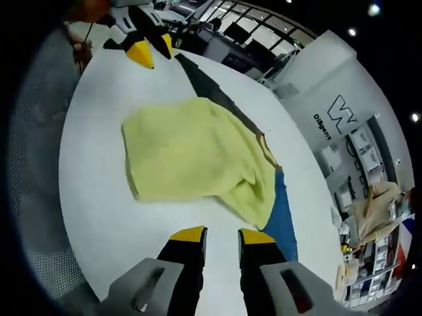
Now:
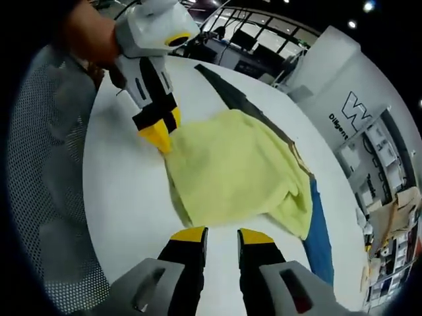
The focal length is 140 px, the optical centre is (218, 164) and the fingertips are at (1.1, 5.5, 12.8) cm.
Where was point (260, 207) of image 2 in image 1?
[211, 190]
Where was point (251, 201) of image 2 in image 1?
[199, 182]
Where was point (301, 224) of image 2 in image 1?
[258, 213]
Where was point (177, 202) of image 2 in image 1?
[130, 175]
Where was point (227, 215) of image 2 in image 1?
[173, 193]
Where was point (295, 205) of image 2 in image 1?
[253, 193]
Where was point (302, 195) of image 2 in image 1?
[260, 184]
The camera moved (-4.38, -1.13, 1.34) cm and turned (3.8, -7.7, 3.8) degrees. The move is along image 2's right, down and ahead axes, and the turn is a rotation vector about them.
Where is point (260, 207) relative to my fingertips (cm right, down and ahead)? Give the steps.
In image 1: (211, 190)
Lens distortion: too large to triangulate
Depth by eye ≈ 17.6 cm
Right of the camera ≈ 5.7 cm
Down from the camera ≈ 5.8 cm
Offset = (right, down, depth) - fingertips = (5.7, 5.8, 17.6) - (1.1, 5.5, 12.8) = (4.6, 0.3, 4.8) cm
Is that point where the fingertips would close? no
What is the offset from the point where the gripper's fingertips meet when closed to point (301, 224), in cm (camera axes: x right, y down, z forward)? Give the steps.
In image 1: (258, 213)
Lens distortion: too large to triangulate
Depth by eye ≈ 21.2 cm
Right of the camera ≈ 15.6 cm
Down from the camera ≈ 11.4 cm
Offset = (right, down, depth) - fingertips = (15.6, 11.4, 21.2) - (1.1, 5.5, 12.8) = (14.5, 5.9, 8.4) cm
Is that point where the fingertips would close? no
